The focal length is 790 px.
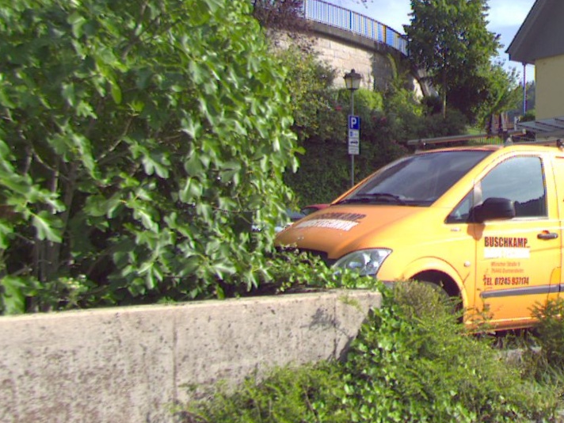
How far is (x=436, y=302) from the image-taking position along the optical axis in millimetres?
6200

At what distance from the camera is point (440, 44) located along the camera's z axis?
38.5m

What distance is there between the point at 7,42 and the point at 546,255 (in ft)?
14.8

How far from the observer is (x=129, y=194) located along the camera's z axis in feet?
18.9

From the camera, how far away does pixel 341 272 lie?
5471 millimetres

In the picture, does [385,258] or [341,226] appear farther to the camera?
[341,226]

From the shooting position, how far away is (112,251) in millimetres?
4789

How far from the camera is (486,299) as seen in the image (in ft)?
21.0

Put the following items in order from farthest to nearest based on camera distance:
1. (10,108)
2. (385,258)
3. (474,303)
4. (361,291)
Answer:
(474,303) > (385,258) > (10,108) > (361,291)

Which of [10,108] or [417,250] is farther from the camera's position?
[417,250]

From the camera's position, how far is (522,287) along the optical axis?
6.59m

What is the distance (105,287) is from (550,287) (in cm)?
390

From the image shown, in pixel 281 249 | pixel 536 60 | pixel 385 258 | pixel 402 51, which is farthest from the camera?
pixel 402 51

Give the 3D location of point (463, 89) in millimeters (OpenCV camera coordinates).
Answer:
(9472, -6126, 40036)

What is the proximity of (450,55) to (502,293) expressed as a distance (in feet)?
106

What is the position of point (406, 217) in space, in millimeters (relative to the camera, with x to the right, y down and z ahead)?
(999, 44, 6170)

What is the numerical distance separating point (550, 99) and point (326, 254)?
74.4 feet

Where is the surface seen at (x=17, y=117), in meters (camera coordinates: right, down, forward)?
(-1.59, -0.56, 5.17)

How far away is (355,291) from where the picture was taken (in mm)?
4879

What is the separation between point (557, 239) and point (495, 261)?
0.81 m

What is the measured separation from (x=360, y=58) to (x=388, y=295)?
1268 inches

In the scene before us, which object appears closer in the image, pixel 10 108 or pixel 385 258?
pixel 10 108

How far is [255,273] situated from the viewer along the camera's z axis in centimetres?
516
